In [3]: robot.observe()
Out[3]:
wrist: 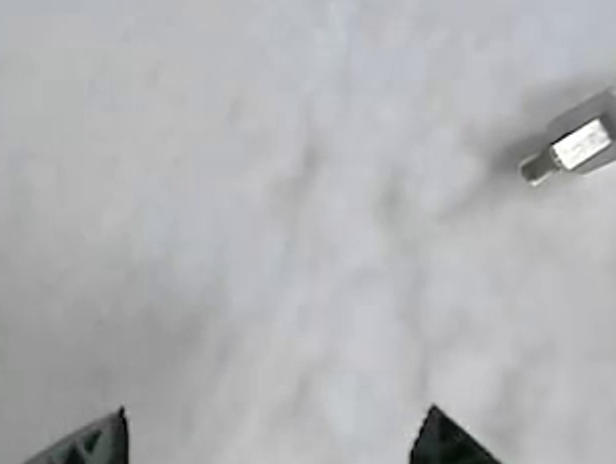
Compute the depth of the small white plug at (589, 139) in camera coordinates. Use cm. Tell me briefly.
17.6 centimetres from the camera.
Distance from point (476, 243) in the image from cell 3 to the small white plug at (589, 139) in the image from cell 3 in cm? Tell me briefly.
Straight line: 2.7 centimetres.
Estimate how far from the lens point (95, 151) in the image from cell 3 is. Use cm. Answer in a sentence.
It's about 17.9 centimetres away.
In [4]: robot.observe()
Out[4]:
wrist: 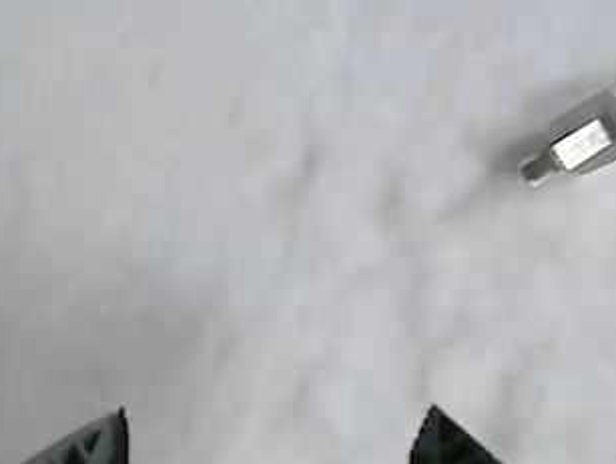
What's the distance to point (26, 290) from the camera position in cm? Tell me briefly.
Depth: 16.9 centimetres.
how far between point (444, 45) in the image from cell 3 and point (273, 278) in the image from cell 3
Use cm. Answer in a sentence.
They're about 6.1 centimetres apart.
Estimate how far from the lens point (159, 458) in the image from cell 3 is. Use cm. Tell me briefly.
Looks like 16.2 centimetres.
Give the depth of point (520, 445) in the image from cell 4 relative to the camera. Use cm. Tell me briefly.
Estimated at 17.0 centimetres.
